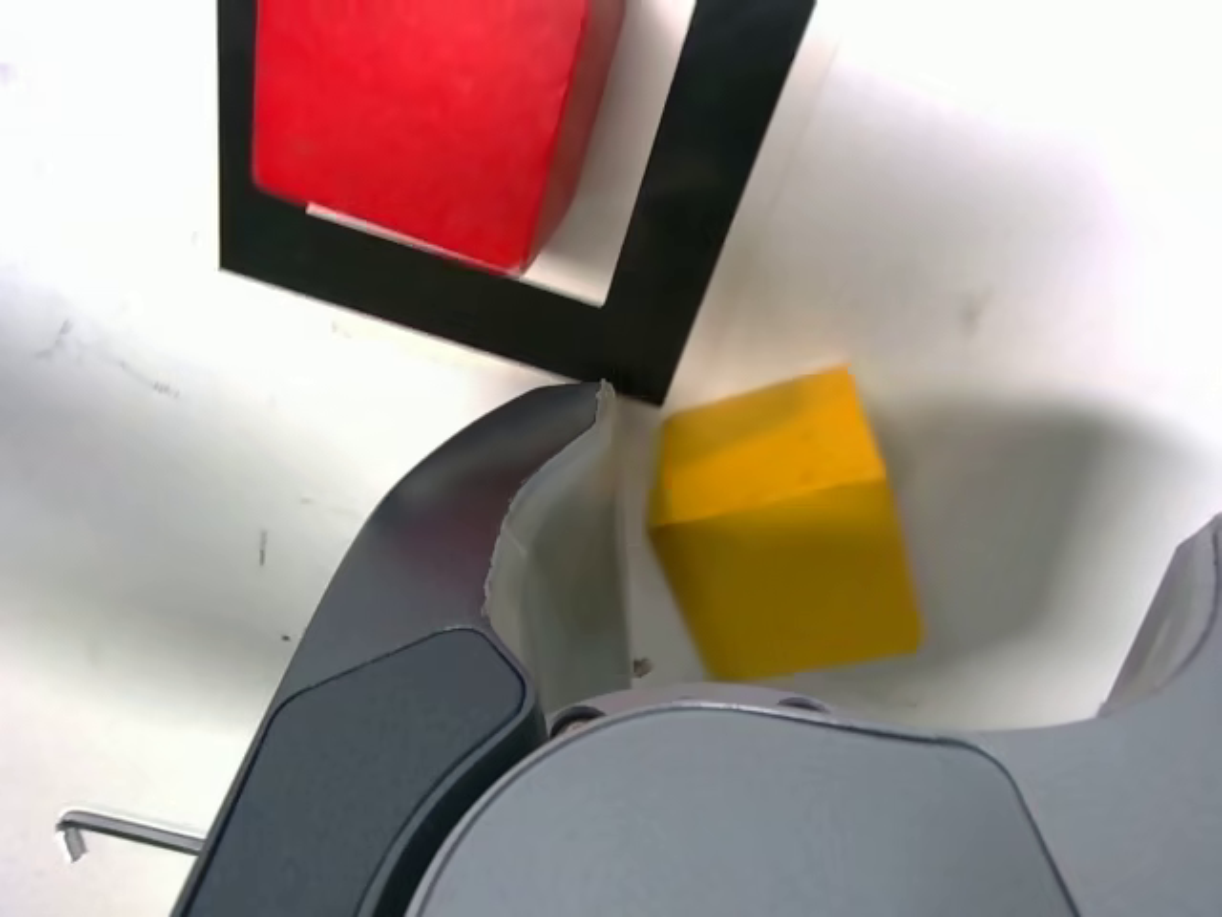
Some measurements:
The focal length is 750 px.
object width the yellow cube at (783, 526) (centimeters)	3.9
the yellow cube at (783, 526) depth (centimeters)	12.4
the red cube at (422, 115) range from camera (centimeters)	9.5
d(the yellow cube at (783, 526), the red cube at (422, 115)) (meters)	0.082
